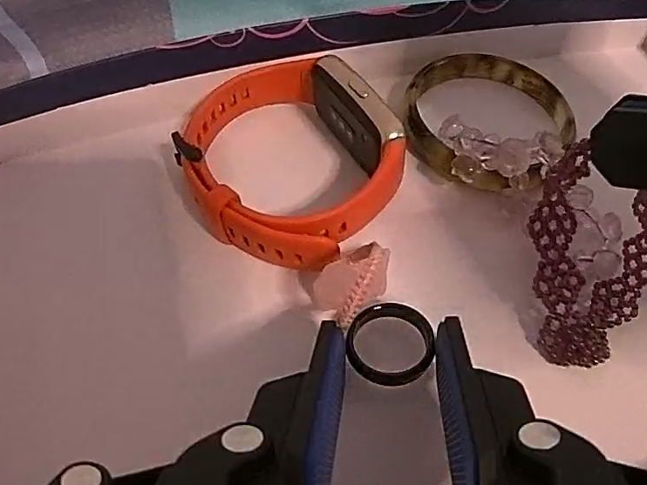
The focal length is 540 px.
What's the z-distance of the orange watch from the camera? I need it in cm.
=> About 16.4 centimetres
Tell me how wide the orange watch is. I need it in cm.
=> About 6.2 centimetres
